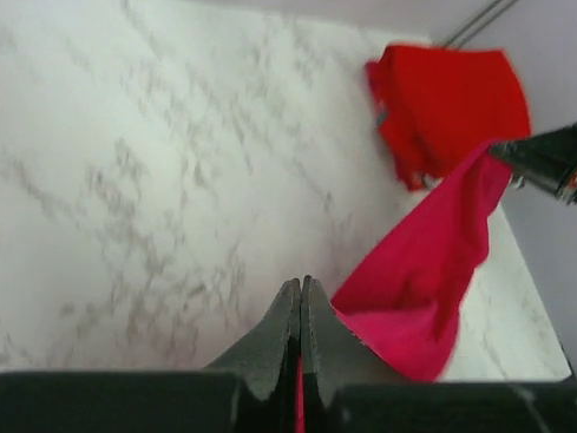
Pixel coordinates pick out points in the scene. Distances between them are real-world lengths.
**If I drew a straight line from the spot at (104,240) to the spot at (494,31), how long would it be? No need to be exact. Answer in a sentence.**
A string stretched from the spot at (104,240) to the spot at (494,31) would measure 84 cm.

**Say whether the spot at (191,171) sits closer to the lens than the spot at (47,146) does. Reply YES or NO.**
NO

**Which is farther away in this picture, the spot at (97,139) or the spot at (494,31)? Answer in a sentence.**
Measured from the camera, the farther of the spot at (97,139) and the spot at (494,31) is the spot at (494,31).

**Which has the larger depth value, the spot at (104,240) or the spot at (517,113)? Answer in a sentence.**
Of the pair the spot at (104,240) and the spot at (517,113), the one farther out is the spot at (517,113).

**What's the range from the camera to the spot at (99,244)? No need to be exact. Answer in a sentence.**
From the viewpoint of this photo, the spot at (99,244) is 47 cm away.

